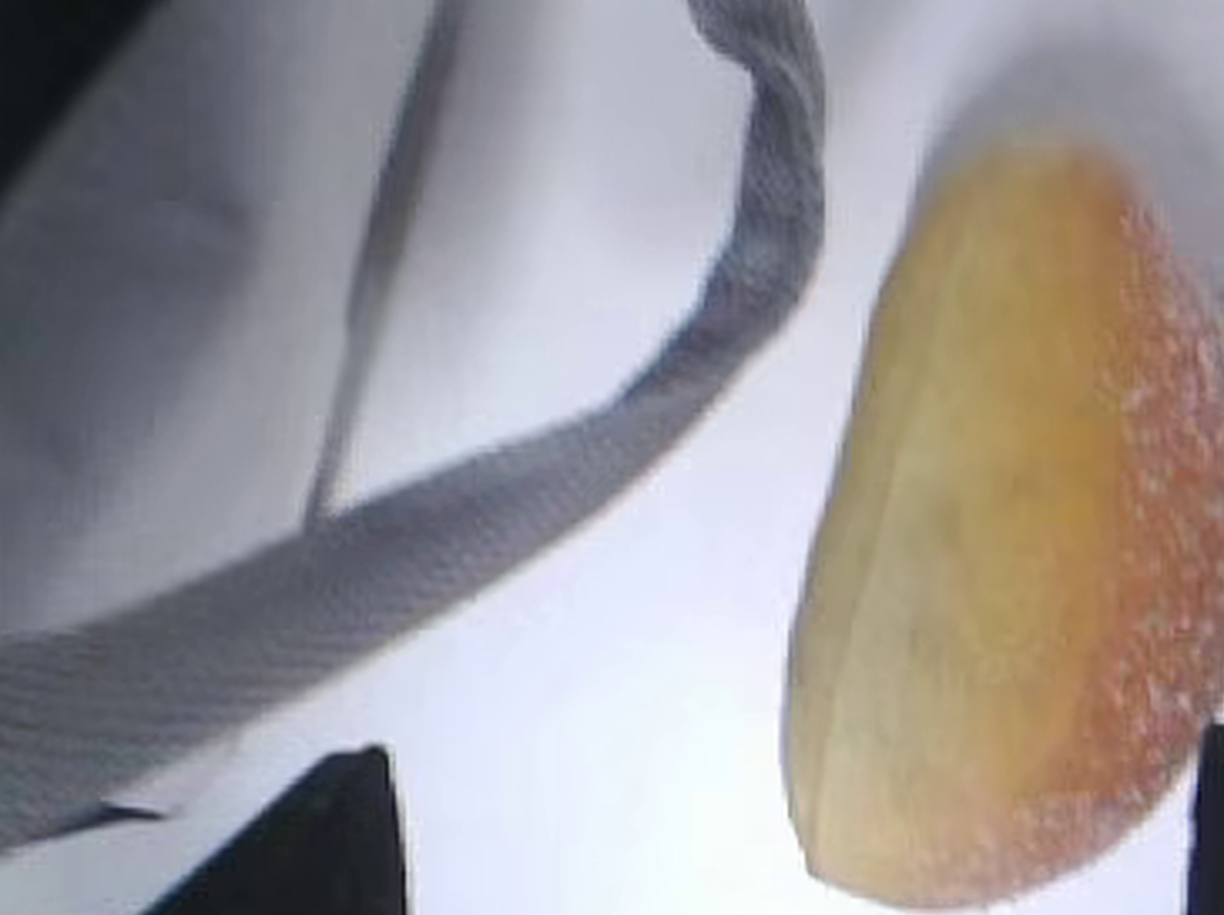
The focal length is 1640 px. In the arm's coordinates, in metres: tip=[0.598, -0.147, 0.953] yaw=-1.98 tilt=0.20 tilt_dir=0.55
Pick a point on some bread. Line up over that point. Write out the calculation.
Bread: at (1034, 527)
Where the gripper would land: (904, 475)
Gap right in the image ≈ 0.018 m
Gap up in the image ≈ -0.005 m
Image right, in the arm's axes = (cos(yaw), sin(yaw)) = (cos(-1.98), sin(-1.98)) = (-0.398, -0.917)
Image up, in the arm's axes = (-sin(yaw), cos(yaw)) = (0.917, -0.398)
Move = gap right * image right + gap up * image up = 0.018 * (-0.398, -0.917) + (-0.005) * (0.917, -0.398) = (-0.012, -0.015) m
Target = tip + move = (0.598, -0.147) + (-0.012, -0.015) = (0.586, -0.162) m
Distance to move = sqrt((-0.012)^2 + (-0.015)^2) = 0.019 m
Lined up to begin with (within 0.02 m)? 0.019 < 0.02, so yes
